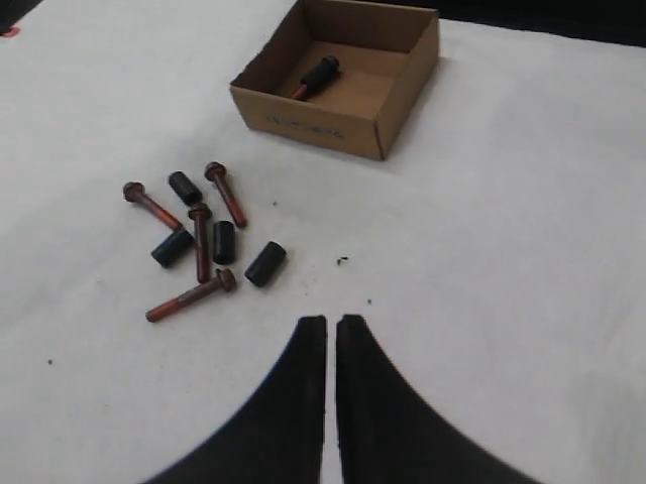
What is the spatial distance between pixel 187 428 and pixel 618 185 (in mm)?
360

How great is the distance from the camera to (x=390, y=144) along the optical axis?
444 mm

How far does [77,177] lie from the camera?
1.631ft

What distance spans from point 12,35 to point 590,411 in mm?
803

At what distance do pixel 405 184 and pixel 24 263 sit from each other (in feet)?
1.134

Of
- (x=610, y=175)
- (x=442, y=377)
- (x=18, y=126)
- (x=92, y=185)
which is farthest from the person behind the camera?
(x=18, y=126)

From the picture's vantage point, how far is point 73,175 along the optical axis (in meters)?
0.500

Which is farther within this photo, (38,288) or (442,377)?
(38,288)

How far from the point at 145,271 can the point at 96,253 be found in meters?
0.057

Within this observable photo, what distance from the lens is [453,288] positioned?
0.356 m

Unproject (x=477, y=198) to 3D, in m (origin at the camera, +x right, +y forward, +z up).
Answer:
(0.120, 0.396, 0.017)

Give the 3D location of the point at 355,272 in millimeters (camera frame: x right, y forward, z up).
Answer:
(21, 378, -41)

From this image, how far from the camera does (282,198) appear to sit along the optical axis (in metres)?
0.434

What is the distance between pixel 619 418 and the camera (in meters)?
0.290

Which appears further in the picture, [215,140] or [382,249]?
[215,140]

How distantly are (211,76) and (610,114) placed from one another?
0.398 metres

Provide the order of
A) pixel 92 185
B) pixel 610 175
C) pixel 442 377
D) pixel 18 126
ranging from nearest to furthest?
pixel 442 377
pixel 610 175
pixel 92 185
pixel 18 126

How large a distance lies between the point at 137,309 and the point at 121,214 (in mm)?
106

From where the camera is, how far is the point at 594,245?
13.97 inches

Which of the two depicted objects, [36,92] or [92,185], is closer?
[92,185]

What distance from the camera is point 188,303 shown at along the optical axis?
38.3 cm

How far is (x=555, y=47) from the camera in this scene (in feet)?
1.570

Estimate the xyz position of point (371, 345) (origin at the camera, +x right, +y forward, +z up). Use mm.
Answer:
(9, 100, -26)
